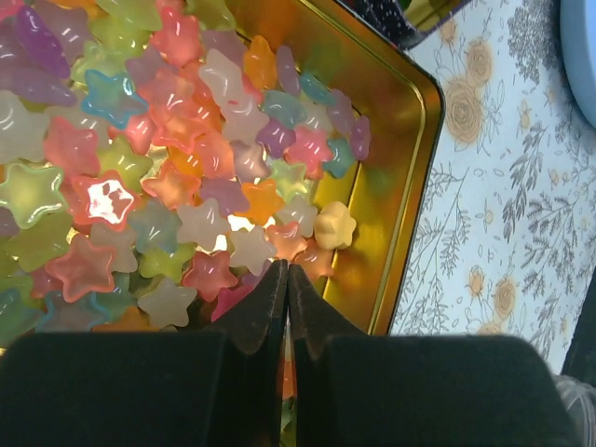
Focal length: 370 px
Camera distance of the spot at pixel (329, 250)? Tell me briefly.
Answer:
179 millimetres from the camera.
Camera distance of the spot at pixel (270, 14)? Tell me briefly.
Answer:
142 millimetres from the camera.
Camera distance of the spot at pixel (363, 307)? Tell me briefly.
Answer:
158 millimetres from the camera.
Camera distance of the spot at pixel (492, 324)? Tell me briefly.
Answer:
265 millimetres from the camera.
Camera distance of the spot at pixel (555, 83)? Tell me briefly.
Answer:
306 millimetres from the camera.
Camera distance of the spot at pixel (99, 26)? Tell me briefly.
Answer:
124 millimetres from the camera.
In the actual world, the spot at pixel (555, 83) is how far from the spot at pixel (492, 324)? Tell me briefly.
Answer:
212 millimetres or so.
